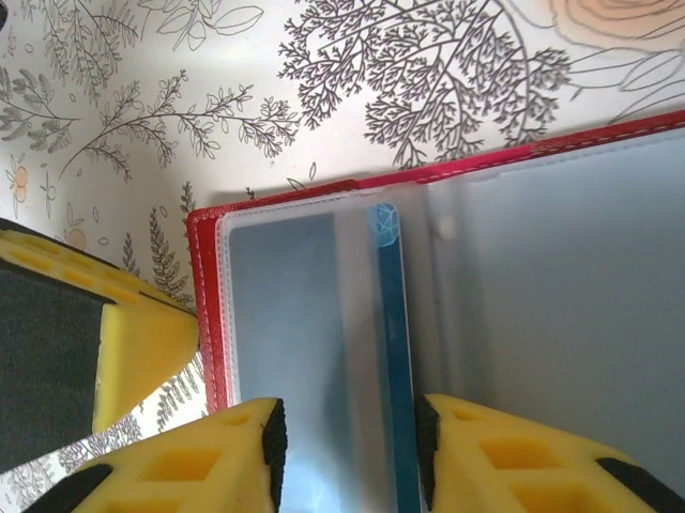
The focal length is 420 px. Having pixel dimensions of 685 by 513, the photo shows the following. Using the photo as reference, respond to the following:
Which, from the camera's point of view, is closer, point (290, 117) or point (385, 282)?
point (385, 282)

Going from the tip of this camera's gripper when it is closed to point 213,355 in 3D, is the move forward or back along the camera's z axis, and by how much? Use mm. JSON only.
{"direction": "forward", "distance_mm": 38}

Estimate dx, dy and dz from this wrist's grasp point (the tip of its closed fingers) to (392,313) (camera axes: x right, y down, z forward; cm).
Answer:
(1.0, -2.2, 0.6)

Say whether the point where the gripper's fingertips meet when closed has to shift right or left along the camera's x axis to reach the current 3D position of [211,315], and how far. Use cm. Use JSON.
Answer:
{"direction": "left", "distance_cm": 4.3}

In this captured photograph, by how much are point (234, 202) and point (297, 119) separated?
0.111 feet

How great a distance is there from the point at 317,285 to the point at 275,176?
40 mm

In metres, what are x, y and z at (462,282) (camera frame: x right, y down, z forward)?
(0.028, 0.006, 0.100)

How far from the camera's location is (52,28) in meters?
0.189

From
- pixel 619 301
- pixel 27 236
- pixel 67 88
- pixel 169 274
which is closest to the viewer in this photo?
pixel 619 301

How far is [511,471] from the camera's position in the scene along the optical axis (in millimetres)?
60

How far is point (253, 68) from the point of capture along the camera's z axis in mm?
132

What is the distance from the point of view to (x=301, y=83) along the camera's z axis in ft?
0.404

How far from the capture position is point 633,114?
0.084m

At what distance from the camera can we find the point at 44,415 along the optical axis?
0.101m

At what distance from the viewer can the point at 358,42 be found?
11.4 centimetres

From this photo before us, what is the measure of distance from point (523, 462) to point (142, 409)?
0.467 feet

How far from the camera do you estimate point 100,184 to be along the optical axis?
0.172 metres

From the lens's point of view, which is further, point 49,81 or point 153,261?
point 49,81

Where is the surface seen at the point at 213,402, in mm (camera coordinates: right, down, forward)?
(-43, 47, 135)

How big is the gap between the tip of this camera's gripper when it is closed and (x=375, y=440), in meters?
0.014

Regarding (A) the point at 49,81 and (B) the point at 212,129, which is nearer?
(B) the point at 212,129

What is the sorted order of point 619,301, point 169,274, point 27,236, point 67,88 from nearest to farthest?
point 619,301
point 27,236
point 169,274
point 67,88

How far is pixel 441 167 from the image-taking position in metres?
0.102

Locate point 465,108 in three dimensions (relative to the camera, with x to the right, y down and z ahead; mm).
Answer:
(29, -36, 100)

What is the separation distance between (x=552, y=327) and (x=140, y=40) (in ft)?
0.566

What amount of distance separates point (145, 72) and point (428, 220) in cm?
12.7
